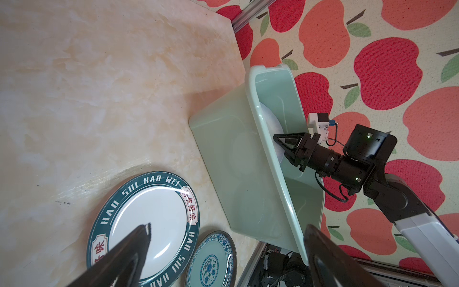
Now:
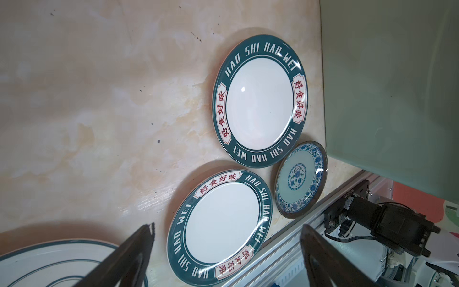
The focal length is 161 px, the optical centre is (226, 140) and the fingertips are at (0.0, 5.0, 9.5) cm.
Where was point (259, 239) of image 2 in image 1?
out of view
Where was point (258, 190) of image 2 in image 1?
out of view
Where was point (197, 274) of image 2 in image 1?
out of view
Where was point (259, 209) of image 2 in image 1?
out of view
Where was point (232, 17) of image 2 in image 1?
[106, 168]
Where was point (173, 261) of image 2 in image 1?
out of view
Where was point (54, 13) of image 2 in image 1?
out of view
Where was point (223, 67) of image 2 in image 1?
[98, 219]
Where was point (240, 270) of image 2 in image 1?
out of view
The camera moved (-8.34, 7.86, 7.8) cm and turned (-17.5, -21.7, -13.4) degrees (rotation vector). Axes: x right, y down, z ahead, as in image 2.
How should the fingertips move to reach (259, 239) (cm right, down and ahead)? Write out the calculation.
Same point in image 1: out of view, so can't triangulate
Depth by eye ≈ 29.8 cm
Right of the camera ≈ 6.0 cm
Down from the camera ≈ 17.2 cm
From the fingertips = (right, down, depth) - fingertips = (6.0, 17.2, 29.8) - (0.0, 5.0, 9.5) = (6.0, 12.2, 20.3) cm
Is that point where the fingertips would close? no
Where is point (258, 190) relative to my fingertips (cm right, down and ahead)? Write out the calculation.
Same point in image 1: out of view, so can't triangulate
Depth by eye ≈ 27.4 cm
Right of the camera ≈ 5.5 cm
Down from the camera ≈ 7.9 cm
From the fingertips = (right, down, depth) - fingertips = (5.5, 7.9, 27.4) - (0.0, 5.0, 9.5) = (5.5, 2.9, 17.9) cm
Is that point where the fingertips would close? no
